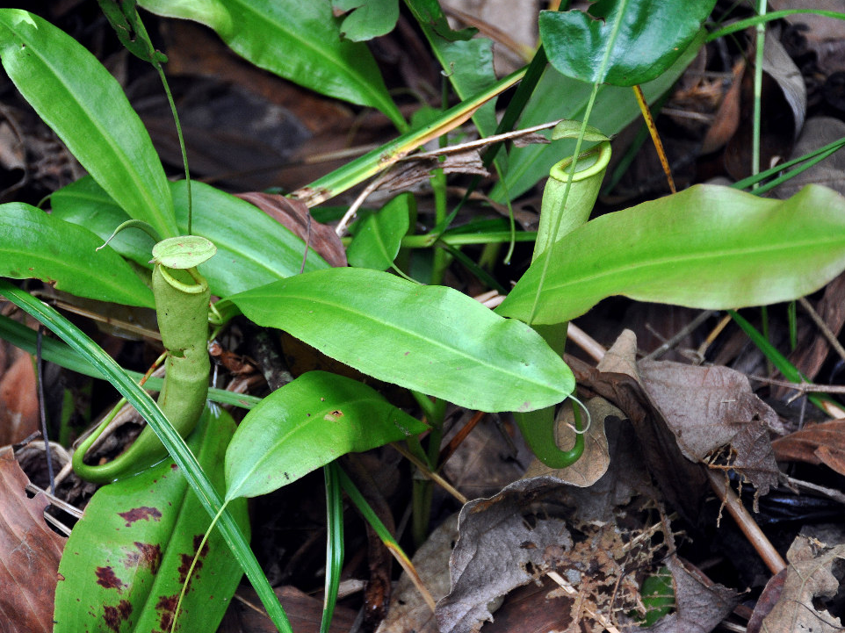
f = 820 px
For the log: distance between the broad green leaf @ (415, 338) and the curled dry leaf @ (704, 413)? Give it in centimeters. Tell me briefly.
Looks like 14.4cm.
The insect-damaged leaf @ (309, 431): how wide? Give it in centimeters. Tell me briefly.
About 3.2cm.
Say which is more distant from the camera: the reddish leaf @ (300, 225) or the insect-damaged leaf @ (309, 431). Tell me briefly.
The reddish leaf, it's more distant.
